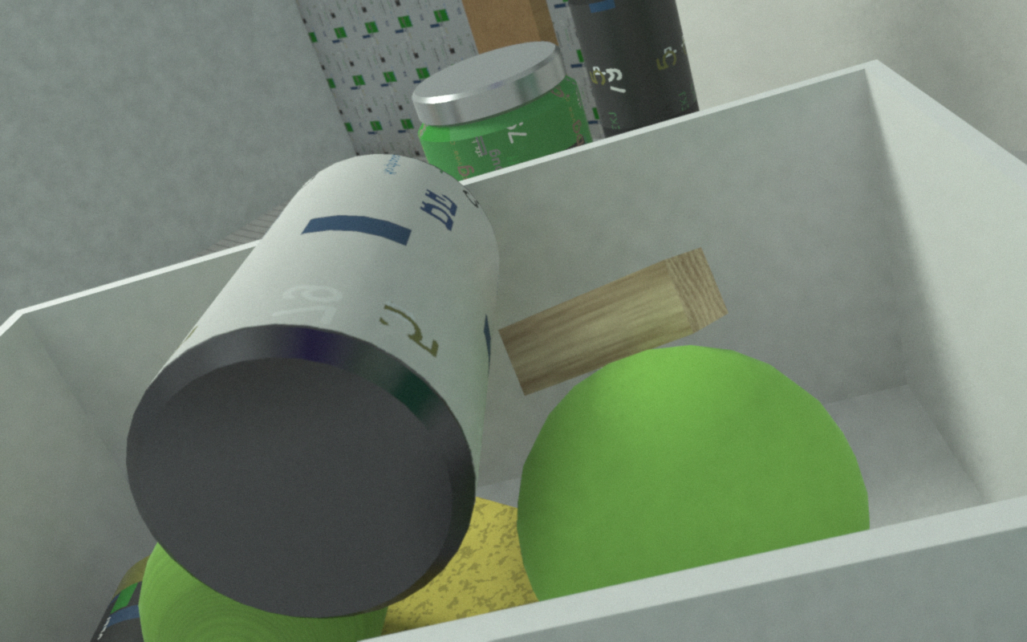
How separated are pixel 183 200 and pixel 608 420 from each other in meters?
3.972

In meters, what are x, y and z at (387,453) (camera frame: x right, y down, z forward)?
(-0.023, 0.024, 0.171)

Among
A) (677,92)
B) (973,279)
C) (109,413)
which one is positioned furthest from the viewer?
(677,92)

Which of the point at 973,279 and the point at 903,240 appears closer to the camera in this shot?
the point at 973,279

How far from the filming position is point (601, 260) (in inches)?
12.47

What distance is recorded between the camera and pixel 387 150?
4321 millimetres

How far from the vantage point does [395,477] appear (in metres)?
0.173

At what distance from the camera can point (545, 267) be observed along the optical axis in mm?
318

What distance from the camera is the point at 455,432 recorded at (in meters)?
0.172

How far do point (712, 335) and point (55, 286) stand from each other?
3.687m

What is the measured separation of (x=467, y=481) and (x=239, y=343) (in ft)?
0.158

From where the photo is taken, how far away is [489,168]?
1.450ft

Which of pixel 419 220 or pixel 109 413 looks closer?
pixel 419 220

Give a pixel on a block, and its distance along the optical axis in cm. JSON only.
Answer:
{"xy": [614, 322], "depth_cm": 22.2}

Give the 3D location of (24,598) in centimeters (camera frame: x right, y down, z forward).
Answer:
(-15.2, 8.6, 29.5)

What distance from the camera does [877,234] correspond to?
311 mm

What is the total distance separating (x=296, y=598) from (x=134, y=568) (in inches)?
5.27

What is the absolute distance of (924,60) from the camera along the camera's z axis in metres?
0.594
